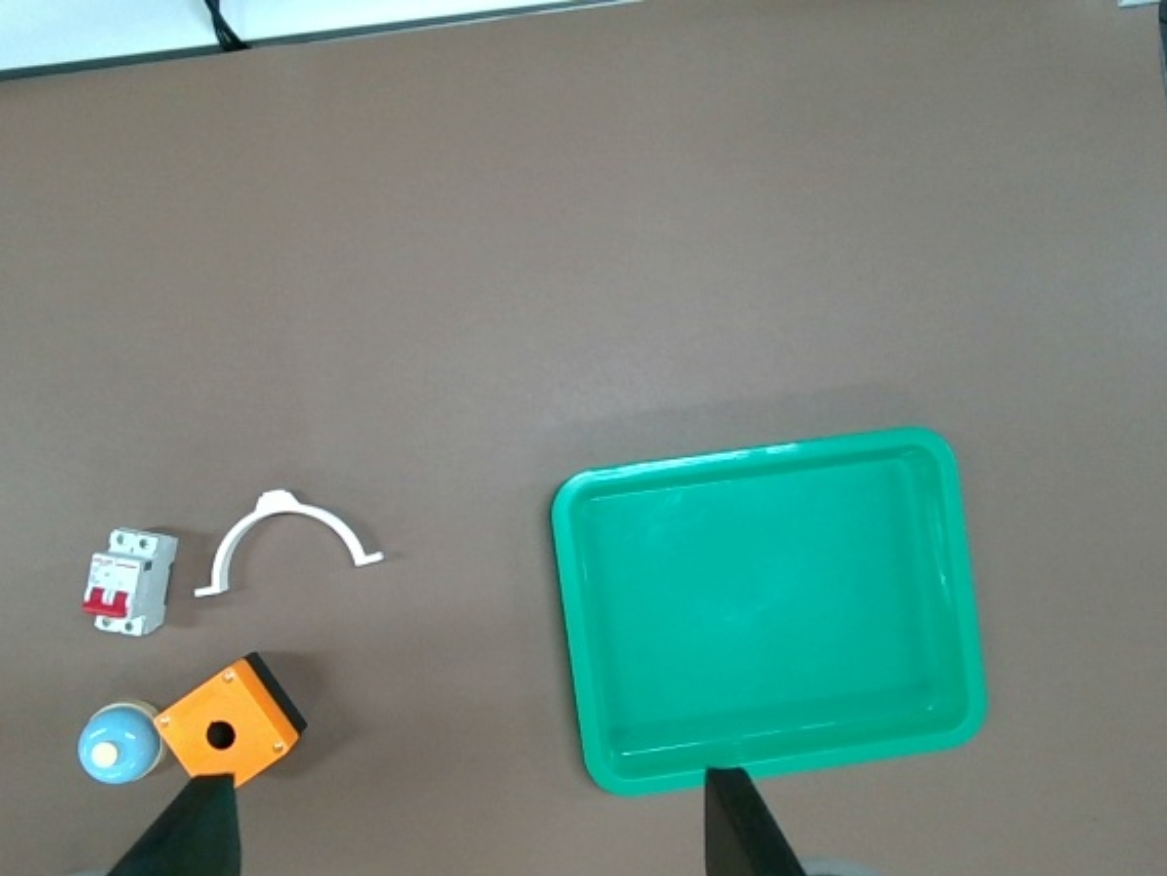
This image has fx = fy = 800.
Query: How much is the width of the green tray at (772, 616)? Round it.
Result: about 0.33 m
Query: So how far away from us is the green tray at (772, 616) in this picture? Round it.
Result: about 0.66 m
